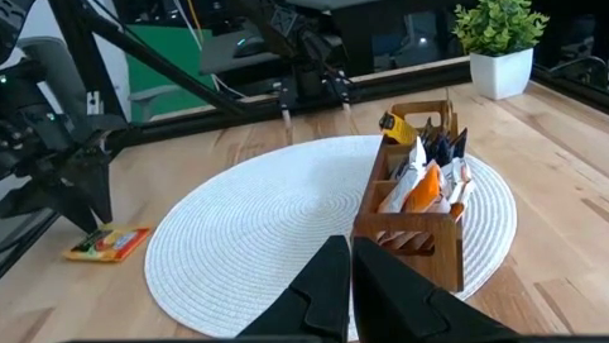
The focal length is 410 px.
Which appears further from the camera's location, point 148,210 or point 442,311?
point 148,210

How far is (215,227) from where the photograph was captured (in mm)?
443

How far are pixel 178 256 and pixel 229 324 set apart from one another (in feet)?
0.403

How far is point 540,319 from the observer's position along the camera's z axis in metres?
0.258

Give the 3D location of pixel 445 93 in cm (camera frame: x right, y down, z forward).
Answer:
(24.2, -13.4, 70.2)

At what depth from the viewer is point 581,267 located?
28.9 cm

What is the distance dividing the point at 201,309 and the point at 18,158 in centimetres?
25.1

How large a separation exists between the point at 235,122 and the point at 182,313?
0.479 meters

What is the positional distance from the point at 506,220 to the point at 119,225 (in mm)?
415

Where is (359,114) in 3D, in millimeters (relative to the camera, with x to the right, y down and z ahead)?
(93, -96, 694)

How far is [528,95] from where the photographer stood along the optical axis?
61.8 centimetres

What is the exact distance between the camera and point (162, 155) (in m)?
0.693

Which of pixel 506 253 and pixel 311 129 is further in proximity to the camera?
pixel 311 129

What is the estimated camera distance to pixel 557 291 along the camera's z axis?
0.275 meters

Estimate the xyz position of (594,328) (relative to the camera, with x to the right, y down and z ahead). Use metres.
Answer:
(0.179, 0.097, 0.243)

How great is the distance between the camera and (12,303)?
0.390m

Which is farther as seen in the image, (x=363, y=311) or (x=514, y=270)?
(x=514, y=270)

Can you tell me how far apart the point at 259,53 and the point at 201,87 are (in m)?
0.256

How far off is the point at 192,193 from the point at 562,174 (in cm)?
42.5

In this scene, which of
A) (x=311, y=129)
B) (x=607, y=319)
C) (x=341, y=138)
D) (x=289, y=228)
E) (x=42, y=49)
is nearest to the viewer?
(x=607, y=319)

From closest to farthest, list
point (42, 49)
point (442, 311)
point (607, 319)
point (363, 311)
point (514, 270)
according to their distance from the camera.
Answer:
point (442, 311) < point (363, 311) < point (607, 319) < point (514, 270) < point (42, 49)

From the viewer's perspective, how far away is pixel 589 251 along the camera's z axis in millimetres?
304

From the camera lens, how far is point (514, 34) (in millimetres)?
586
